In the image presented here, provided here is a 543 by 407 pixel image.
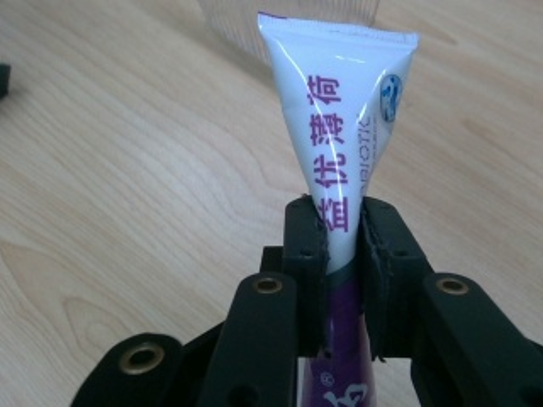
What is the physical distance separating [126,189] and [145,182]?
1.2 cm

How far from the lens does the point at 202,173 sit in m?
0.23

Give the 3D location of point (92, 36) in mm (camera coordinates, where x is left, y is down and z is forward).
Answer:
(131, -123, 282)

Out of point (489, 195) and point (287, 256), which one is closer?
point (287, 256)

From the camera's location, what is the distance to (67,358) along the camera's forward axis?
0.662ft

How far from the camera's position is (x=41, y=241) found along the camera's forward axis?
9.00 inches

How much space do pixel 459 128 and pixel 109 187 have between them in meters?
0.22

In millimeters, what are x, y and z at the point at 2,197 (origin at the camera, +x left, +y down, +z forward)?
(166, -4, 243)

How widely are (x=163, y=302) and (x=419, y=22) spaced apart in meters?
0.25

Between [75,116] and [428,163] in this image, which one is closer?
[428,163]

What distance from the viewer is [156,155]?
0.788 feet

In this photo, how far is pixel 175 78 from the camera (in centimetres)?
26.0

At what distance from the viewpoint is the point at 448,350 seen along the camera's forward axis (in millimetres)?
58

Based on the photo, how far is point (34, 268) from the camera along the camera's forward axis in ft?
0.73

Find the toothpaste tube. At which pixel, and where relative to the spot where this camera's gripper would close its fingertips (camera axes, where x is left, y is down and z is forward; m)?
(336, 109), offset (0.003, -0.031, -0.024)

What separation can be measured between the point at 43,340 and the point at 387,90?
0.22 metres

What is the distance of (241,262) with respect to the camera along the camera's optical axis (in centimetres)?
20.9

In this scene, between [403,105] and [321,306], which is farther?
[403,105]
